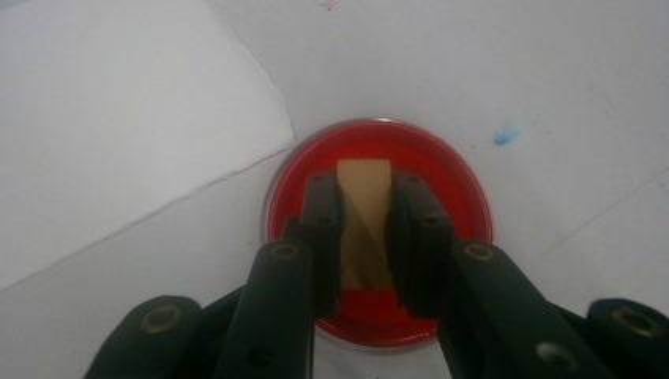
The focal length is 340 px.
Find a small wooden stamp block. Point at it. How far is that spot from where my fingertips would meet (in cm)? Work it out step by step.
Where the fingertips would meet: pixel (361, 209), depth ~ 11.2 cm
Small wooden stamp block: pixel (363, 209), depth ~ 9.6 cm
Ahead = object depth - fingertip depth = 9.6 - 11.2 = -1.6 cm
Right of the fingertips ~ 0.0 cm
Down from the fingertips ~ -0.1 cm
Distance = sqrt(ahead**2 + right**2 + down**2) = sqrt((-1.6)**2 + 0.0**2 + (-0.1)**2) = 1.6 cm
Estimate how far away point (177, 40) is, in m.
0.144
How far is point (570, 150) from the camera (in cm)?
14.4
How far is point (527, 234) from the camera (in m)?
0.134
